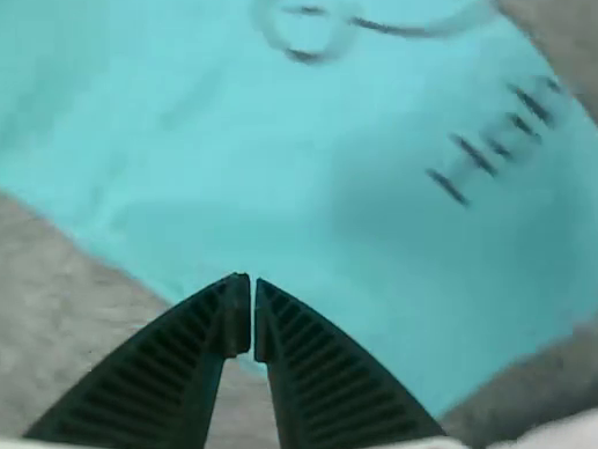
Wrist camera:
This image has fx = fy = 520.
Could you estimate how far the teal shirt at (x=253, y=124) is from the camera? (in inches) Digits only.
6.9

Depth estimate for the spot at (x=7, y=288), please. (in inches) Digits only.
7.4

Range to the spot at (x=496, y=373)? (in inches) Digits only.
8.6

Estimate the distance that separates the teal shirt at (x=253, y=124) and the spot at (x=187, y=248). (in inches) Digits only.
2.0

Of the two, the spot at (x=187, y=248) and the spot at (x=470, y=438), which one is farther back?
spot at (x=470, y=438)

